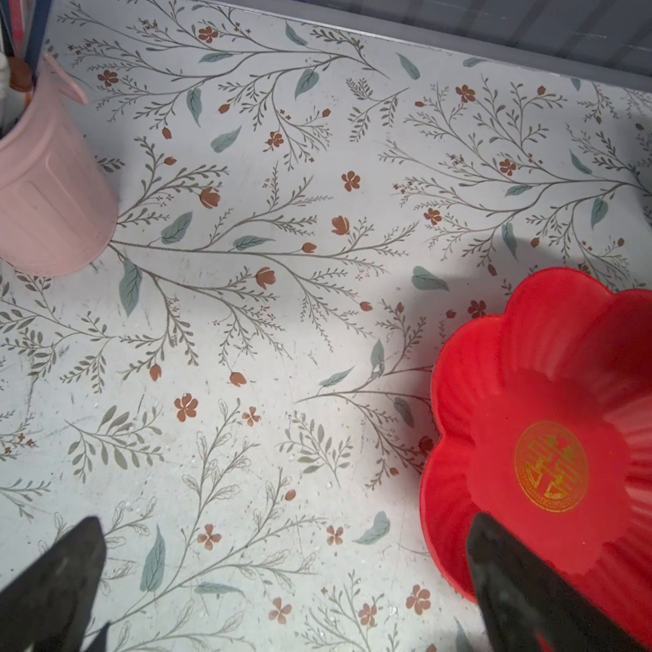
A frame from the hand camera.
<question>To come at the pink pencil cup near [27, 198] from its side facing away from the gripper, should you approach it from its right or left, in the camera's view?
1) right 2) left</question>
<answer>2</answer>
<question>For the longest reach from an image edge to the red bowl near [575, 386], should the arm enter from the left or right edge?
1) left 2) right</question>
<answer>1</answer>
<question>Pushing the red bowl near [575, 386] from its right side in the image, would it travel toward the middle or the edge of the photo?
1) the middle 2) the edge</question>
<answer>1</answer>
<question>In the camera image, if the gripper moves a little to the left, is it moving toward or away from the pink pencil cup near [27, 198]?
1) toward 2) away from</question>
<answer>1</answer>
